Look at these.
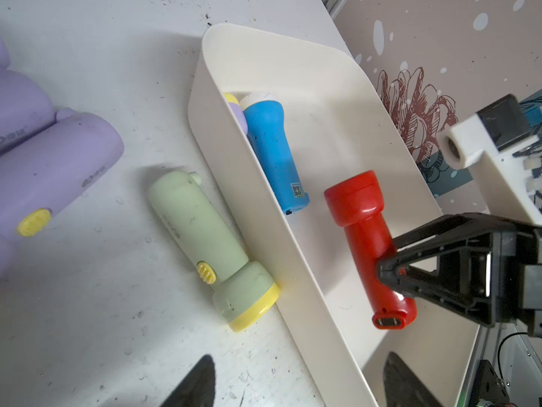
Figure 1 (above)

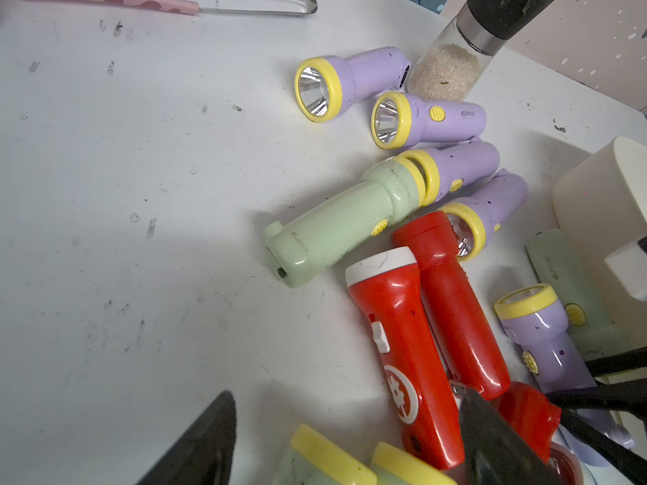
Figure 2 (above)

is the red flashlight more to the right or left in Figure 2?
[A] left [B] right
B
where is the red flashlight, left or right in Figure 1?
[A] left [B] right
B
